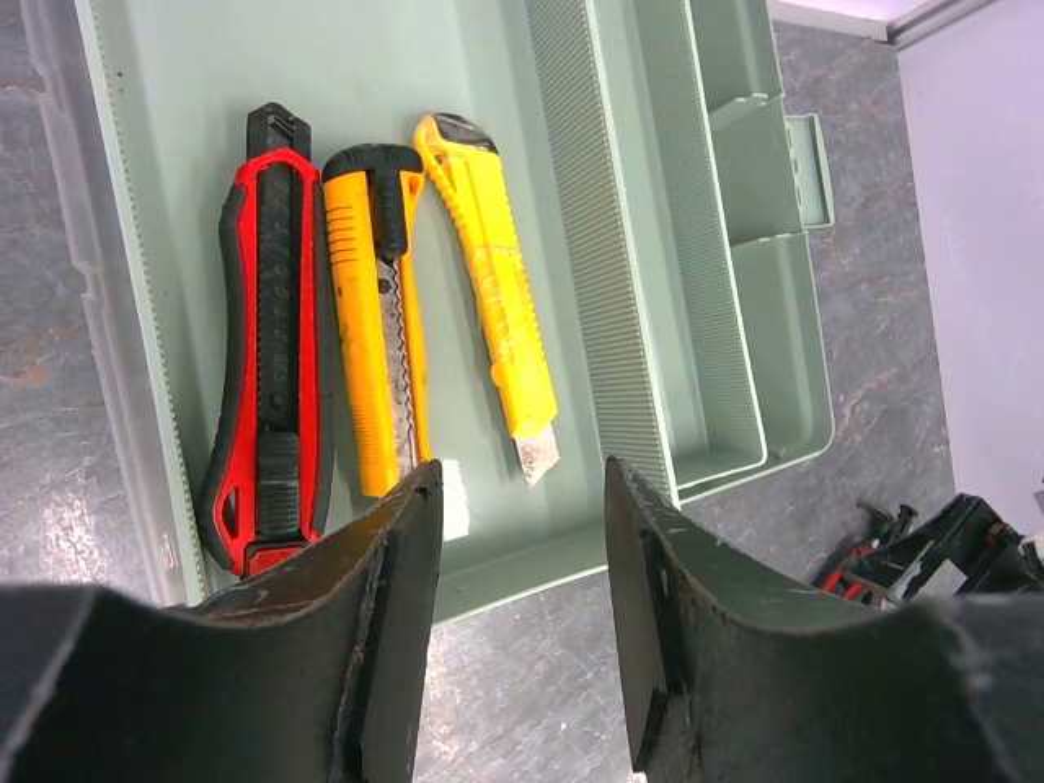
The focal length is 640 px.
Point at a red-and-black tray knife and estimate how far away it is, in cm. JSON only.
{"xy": [263, 501], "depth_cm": 20.0}
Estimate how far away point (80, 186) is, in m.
0.35
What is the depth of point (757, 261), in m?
0.50
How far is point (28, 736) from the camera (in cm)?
3.0
